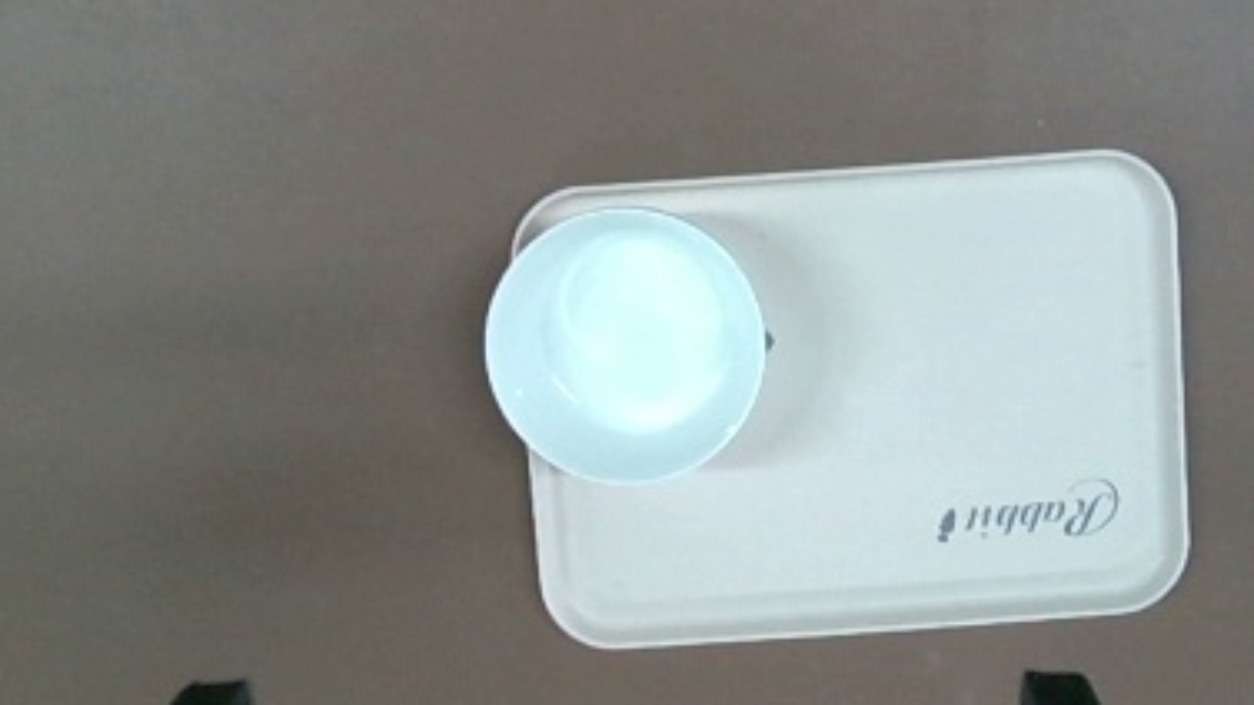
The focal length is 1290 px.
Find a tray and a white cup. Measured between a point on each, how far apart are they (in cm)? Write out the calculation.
Tray: pixel (962, 450), depth ≈ 60.6 cm
White cup: pixel (623, 317), depth ≈ 58.6 cm
Difference in the image plane ≈ 17.0 cm
Depth difference = 60.6 - 58.6 = 2.0 cm
Straight-line distance = sqrt(difference in the image plane^2 + depth difference^2) = sqrt(17.0^2 + 2.0^2) = 17.1 cm
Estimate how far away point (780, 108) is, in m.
0.59
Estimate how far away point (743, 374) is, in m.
0.57
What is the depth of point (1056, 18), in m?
0.59
